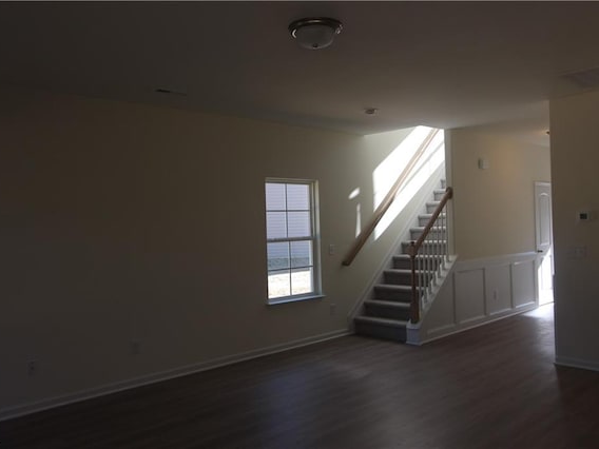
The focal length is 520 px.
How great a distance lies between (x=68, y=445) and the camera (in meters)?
3.21

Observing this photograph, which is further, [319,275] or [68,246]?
[319,275]

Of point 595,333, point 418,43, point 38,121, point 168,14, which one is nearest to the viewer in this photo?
point 168,14

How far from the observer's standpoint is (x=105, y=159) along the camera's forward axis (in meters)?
4.18

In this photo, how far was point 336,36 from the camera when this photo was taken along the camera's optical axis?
2927 millimetres

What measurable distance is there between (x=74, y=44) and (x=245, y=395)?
2.75 meters

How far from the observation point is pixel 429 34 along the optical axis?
292 cm

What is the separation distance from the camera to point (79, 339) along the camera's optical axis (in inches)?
158

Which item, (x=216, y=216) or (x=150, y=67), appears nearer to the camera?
(x=150, y=67)

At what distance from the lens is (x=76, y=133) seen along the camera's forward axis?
4.02 m

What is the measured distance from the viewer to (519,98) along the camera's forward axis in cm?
462

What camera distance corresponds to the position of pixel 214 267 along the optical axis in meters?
4.89

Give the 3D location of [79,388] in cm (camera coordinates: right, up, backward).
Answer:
(-169, -126, -400)

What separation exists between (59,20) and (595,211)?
4.25m

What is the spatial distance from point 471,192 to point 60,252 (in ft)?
15.1

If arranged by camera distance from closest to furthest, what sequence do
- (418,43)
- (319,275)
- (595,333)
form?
1. (418,43)
2. (595,333)
3. (319,275)

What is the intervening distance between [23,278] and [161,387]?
4.59ft

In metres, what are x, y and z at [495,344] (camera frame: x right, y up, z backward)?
(2.05, -1.26, -5.55)

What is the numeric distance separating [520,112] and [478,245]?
1.82 metres

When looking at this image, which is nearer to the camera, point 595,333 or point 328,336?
point 595,333

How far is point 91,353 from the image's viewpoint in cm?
408

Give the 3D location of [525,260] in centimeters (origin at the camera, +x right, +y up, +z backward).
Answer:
(310, -50, -726)

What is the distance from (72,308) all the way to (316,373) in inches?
83.1
